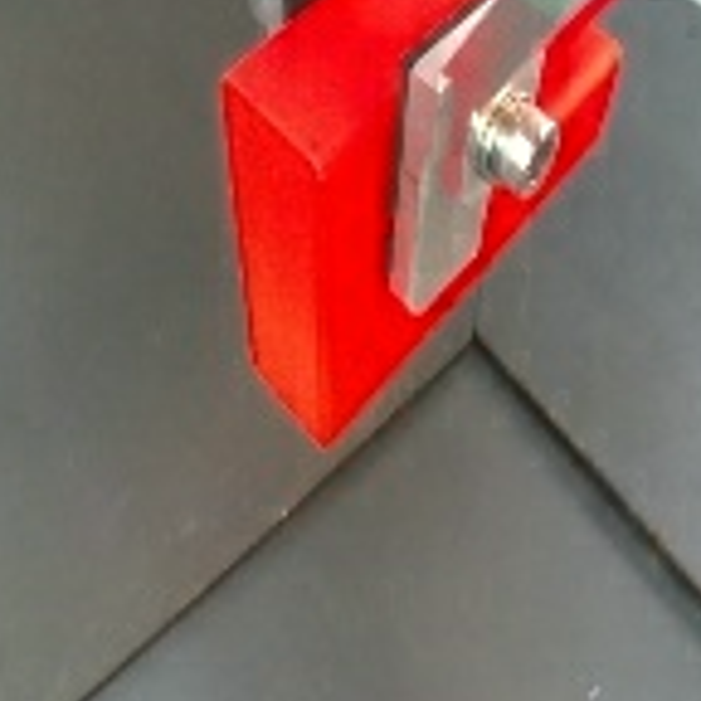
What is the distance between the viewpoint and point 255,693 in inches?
10.30

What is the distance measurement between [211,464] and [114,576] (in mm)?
43

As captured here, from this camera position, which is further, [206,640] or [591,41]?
[206,640]

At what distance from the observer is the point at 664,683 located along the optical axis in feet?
0.906

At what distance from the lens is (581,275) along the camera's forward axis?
0.313 meters

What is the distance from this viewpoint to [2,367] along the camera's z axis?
22.8 centimetres

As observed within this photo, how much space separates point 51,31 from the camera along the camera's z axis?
23.0 cm

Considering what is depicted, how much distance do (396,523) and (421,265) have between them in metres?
0.175

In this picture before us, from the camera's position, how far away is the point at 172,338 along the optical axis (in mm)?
258

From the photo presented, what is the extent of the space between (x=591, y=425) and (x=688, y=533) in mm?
46

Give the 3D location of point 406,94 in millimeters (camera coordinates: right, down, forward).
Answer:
(9, -30, 120)

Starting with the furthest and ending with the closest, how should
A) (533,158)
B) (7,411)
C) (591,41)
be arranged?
(7,411) → (591,41) → (533,158)

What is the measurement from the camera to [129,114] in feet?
0.803

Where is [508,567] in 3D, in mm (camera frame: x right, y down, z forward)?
(60, 62, 293)

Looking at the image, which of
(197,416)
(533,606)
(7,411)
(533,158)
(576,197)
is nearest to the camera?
(533,158)

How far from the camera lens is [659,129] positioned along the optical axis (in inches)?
11.88

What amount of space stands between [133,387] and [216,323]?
3.3 centimetres

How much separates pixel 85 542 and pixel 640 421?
8.15 inches

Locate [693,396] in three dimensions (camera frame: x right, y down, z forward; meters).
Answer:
(0.129, 0.013, 0.290)

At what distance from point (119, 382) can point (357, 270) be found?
0.136 metres

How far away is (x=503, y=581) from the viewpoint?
0.951ft

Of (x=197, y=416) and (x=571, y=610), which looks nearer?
(x=197, y=416)

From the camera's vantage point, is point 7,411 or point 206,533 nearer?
point 7,411
